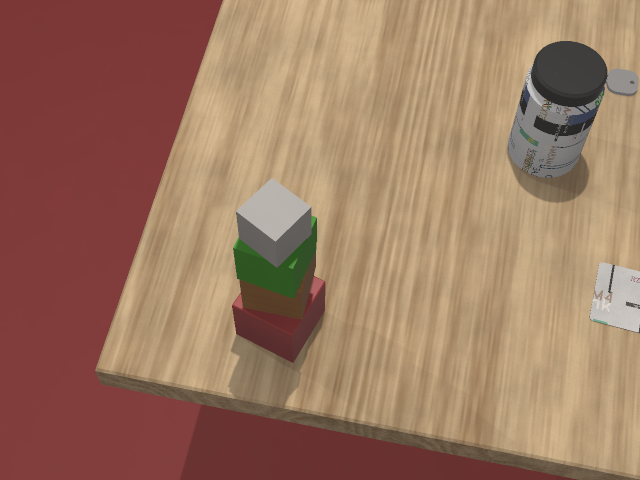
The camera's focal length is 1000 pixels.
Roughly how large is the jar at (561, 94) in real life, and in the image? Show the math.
True size ≈ 11.7 cm
Endpoints: (535, 175), (579, 43)
Size in the image = √((579 - 535)² + (175 - 43)²) = 139 px
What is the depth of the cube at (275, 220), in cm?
66.2
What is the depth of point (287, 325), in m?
0.72
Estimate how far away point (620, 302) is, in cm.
78.5
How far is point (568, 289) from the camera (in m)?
0.79
